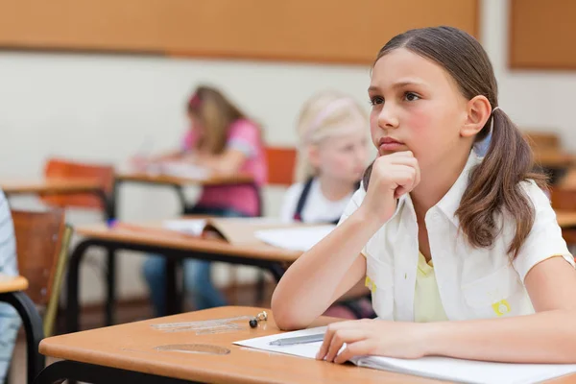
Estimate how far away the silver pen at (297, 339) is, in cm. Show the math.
Opposite edges: (269, 344), (324, 337)
Real size parallel to the image plane ≈ 8.3 cm
Size in the image = sqrt((324 - 269)^2 + (344 - 337)^2) = 55 px
Focal length ≈ 1590 px
Depth = focal length * real size / size in the image = 1590 * 8.3 / 55 = 239.9 cm
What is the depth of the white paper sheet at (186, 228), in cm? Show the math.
Opposite edges: (162, 225), (205, 225)
Real size parallel to the image plane ≈ 13.4 cm
Size in the image = 205 - 162 = 43 px
Depth = focal length * real size / size in the image = 1590 * 13.4 / 43 = 495.5 cm
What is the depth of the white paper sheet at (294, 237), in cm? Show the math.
Opposite edges: (254, 233), (333, 229)
Real size parallel to the image plane ≈ 22.0 cm
Size in the image = sqrt((333 - 254)^2 + (233 - 229)^2) = 79 px
Depth = focal length * real size / size in the image = 1590 * 22.0 / 79 = 442.8 cm
